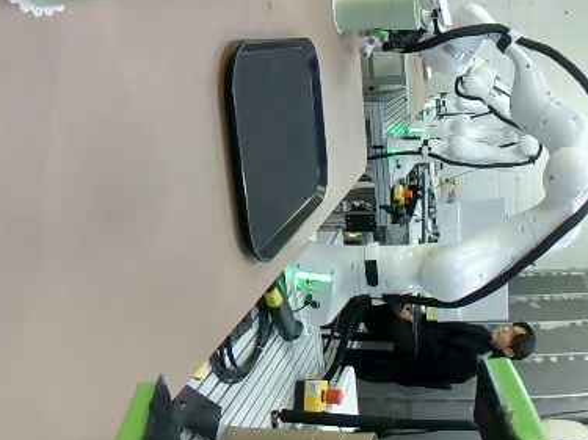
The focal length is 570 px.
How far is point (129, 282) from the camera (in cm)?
42.4
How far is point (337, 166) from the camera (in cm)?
100.3
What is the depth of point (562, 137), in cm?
117.8
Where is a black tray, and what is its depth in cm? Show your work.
Pixel: (272, 77)
Edge pixels: (268, 40), (287, 241)
Size in pixels = √((287 - 268)² + (241 - 40)²) = 202 px
Physical size ≈ 26.4 cm
Depth = focal length · physical size / size in pixels = 570 · 26.4 / 202 = 74.5 cm
